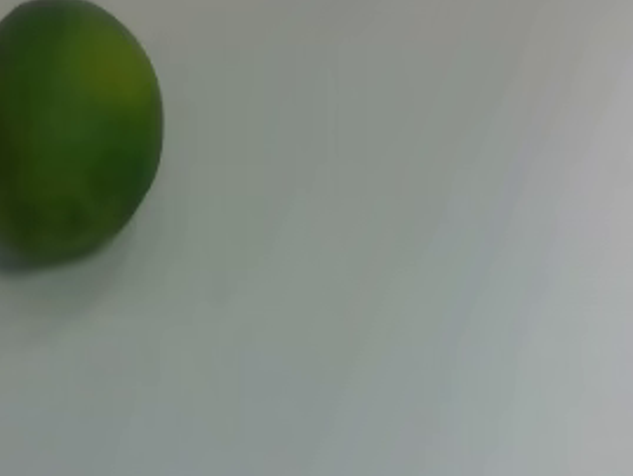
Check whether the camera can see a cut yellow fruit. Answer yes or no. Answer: No
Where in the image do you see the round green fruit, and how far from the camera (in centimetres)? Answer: (x=55, y=130), 29.9 centimeters
